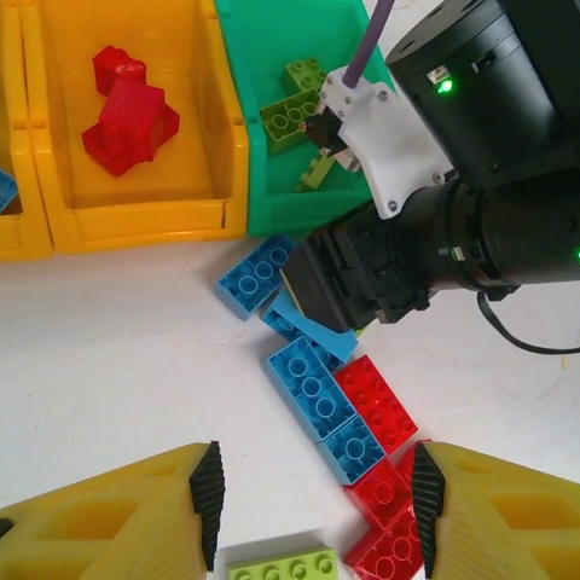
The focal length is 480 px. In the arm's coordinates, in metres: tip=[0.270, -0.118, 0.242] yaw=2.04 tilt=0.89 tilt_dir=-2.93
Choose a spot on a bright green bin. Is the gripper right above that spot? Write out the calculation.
Bright green bin: at (268, 35)
Going straight down, the gripper lands at: (204, 482)
Gap right in the picture ≈ 0.018 m
Gap up in the picture ≈ 0.328 m
Picture right, in the arm's axes = (cos(yaw), sin(yaw)) = (cos(2.04), sin(2.04)) = (-0.452, 0.892)
Picture up, in the arm's axes = (-sin(yaw), cos(yaw)) = (-0.892, -0.452)
Move = gap right × picture right + gap up × picture up = 0.018 × (-0.452, 0.892) + 0.328 × (-0.892, -0.452) = (-0.301, -0.132) m
New position = tip + move = (0.270, -0.118) + (-0.301, -0.132) = (-0.031, -0.250) m
Length of the move = √((-0.301)² + (-0.132)²) = 0.329 m
Lined up (within 0.02 m)? 0.329 ≥ 0.02, so no
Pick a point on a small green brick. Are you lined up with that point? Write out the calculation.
Small green brick: at (282, 117)
Going straight down, the gripper lands at: (204, 482)
Gap right in the picture ≈ 0.035 m
Gap up in the picture ≈ 0.267 m
Picture right, in the arm's axes = (cos(yaw), sin(yaw)) = (cos(2.04), sin(2.04)) = (-0.452, 0.892)
Picture up, in the arm's axes = (-sin(yaw), cos(yaw)) = (-0.892, -0.452)
Move = gap right × picture right + gap up × picture up = 0.035 × (-0.452, 0.892) + 0.267 × (-0.892, -0.452) = (-0.254, -0.089) m
New position = tip + move = (0.270, -0.118) + (-0.254, -0.089) = (0.016, -0.207) m
Length of the move = √((-0.254)² + (-0.089)²) = 0.269 m
Lined up (within 0.02 m)? 0.269 ≥ 0.02, so no
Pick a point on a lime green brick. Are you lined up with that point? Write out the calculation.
Lime green brick: at (303, 75)
Going straight down, the gripper lands at: (204, 482)
Gap right in the picture ≈ 0.054 m
Gap up in the picture ≈ 0.318 m
Picture right, in the arm's axes = (cos(yaw), sin(yaw)) = (cos(2.04), sin(2.04)) = (-0.452, 0.892)
Picture up, in the arm's axes = (-sin(yaw), cos(yaw)) = (-0.892, -0.452)
Move = gap right × picture right + gap up × picture up = 0.054 × (-0.452, 0.892) + 0.318 × (-0.892, -0.452) = (-0.308, -0.096) m
New position = tip + move = (0.270, -0.118) + (-0.308, -0.096) = (-0.038, -0.214) m
Length of the move = √((-0.308)² + (-0.096)²) = 0.323 m
Lined up (within 0.02 m)? 0.323 ≥ 0.02, so no
